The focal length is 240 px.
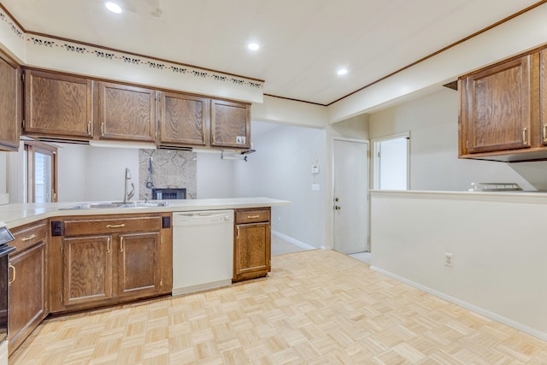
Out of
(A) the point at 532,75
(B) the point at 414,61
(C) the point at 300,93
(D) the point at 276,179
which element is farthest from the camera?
(D) the point at 276,179

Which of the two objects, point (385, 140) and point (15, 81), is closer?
point (15, 81)

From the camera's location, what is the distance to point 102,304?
2223mm

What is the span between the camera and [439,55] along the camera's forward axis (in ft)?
8.14

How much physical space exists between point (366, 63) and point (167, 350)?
332cm

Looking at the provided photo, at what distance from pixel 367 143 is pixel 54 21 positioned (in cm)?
447

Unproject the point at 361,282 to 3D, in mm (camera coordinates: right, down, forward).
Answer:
(1051, 1200, 2863)

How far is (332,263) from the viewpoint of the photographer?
3512 millimetres

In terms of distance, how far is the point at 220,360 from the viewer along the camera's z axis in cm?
159

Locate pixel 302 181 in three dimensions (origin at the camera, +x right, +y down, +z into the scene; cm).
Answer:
(58, -2, 470)

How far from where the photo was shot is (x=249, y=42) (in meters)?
2.39

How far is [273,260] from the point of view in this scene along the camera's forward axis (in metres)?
3.73

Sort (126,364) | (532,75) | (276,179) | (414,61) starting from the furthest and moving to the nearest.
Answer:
(276,179) → (414,61) → (532,75) → (126,364)

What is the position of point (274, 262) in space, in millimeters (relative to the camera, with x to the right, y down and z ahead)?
(19, 1211, 3598)

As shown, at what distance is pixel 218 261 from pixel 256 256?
0.47m

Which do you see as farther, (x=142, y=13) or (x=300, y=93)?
(x=300, y=93)

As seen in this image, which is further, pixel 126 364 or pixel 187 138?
pixel 187 138

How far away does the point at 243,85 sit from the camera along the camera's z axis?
3.22 metres

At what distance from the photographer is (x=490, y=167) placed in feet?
9.24

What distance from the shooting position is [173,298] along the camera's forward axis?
96.3 inches

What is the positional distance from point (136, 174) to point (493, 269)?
298 inches

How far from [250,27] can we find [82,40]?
1709 millimetres

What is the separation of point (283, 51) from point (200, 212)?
6.37 ft
